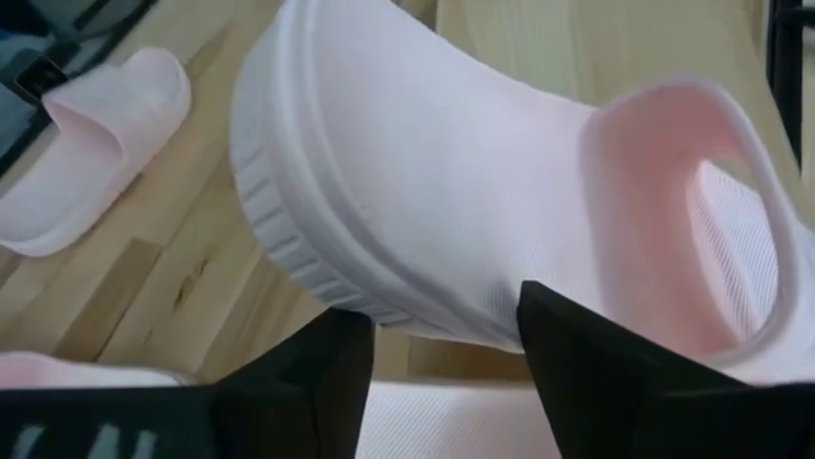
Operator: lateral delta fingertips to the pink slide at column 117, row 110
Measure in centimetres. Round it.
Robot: From here, 30 centimetres left.
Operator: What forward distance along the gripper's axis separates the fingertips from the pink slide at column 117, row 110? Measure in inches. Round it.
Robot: Around 12 inches to go.
